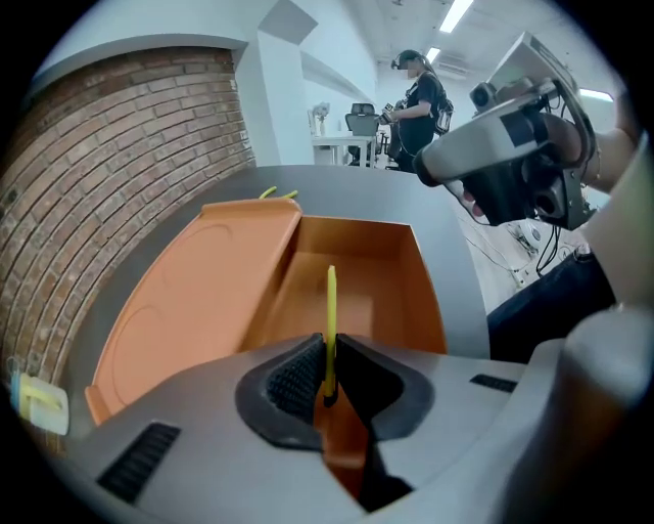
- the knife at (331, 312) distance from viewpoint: 11.0 centimetres
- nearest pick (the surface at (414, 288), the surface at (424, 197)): The surface at (414, 288)
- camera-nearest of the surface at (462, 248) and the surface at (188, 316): The surface at (188, 316)
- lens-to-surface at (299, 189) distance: 35.5 centimetres
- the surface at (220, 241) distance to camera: 12.6 centimetres
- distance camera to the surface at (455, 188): 10.4 centimetres
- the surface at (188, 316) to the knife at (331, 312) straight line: 10.0 centimetres
